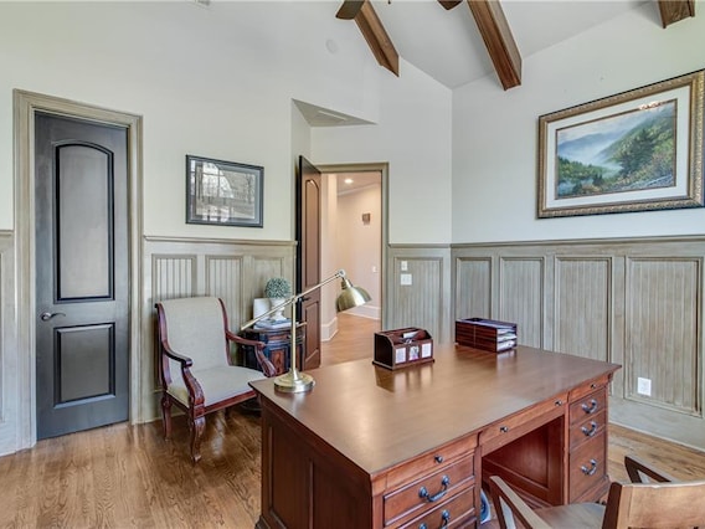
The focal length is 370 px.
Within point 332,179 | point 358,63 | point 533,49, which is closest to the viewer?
point 533,49

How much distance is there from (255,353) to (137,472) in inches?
40.4

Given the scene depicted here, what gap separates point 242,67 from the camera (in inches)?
131

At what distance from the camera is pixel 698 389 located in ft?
8.33

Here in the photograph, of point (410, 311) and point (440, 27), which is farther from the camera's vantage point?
point (410, 311)

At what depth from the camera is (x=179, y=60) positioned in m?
3.00

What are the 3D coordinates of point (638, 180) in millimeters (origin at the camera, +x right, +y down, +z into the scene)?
(2165, -634, 2792)

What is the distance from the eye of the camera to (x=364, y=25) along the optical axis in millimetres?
3920

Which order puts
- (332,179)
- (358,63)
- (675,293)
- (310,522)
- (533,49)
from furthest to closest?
(332,179) > (358,63) > (533,49) > (675,293) > (310,522)

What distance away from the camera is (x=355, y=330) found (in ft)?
22.2

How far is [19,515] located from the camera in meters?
1.84

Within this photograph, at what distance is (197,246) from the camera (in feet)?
10.2

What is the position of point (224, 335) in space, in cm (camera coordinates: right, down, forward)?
(-103, 57, 295)

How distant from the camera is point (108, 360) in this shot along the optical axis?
9.26 ft

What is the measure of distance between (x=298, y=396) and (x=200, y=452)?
1.48m

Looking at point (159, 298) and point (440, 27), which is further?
point (440, 27)

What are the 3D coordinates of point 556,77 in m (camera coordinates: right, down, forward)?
(1.82, -1.67, 3.30)

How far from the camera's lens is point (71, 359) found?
2682 mm

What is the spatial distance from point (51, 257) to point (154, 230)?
0.67m

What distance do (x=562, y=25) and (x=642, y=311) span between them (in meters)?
2.43

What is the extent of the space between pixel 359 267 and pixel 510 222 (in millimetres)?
4858

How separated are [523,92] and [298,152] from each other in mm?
2285
